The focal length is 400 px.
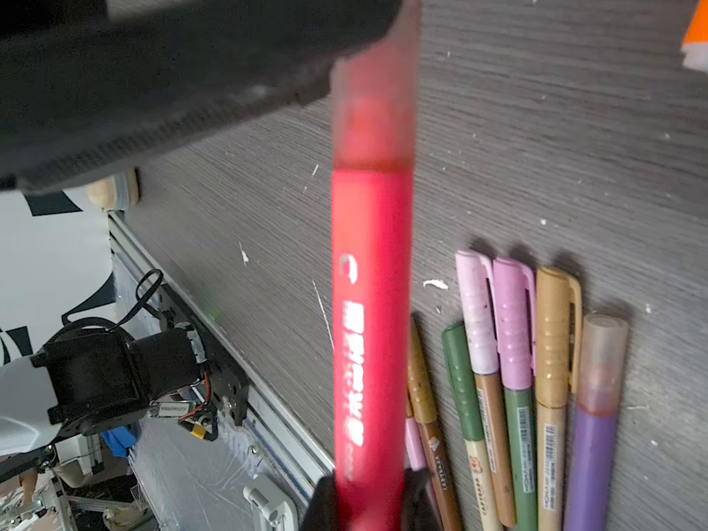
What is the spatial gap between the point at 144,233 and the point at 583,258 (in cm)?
53.2

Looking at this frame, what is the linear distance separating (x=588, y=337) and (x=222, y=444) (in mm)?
443

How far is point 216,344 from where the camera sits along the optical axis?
0.437 meters

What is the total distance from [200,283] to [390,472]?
40.9cm

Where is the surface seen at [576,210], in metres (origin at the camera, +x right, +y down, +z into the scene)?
(0.091, -0.021, 0.158)

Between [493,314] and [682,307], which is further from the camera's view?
[493,314]

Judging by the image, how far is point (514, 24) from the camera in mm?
162

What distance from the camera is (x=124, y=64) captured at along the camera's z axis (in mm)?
49

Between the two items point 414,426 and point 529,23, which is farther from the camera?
point 414,426

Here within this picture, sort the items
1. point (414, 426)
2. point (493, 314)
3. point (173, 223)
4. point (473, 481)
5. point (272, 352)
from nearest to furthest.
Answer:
point (493, 314), point (473, 481), point (414, 426), point (272, 352), point (173, 223)

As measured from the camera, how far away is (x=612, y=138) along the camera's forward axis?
0.145 meters

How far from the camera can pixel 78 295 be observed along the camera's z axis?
2.200ft

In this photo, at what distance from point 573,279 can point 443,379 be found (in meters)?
0.097

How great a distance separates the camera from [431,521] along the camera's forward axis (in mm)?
72

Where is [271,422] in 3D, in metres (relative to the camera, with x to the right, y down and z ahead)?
(-0.079, 0.142, 0.384)

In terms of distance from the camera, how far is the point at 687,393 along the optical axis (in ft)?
0.466

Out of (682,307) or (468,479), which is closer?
(682,307)

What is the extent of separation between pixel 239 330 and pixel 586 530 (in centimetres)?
32.0

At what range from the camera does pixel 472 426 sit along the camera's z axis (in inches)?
7.97

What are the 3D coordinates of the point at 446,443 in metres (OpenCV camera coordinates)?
(0.055, 0.100, 0.233)

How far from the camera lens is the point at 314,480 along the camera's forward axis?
0.348 m

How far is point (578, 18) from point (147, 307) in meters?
0.523

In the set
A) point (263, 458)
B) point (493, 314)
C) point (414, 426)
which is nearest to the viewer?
point (493, 314)
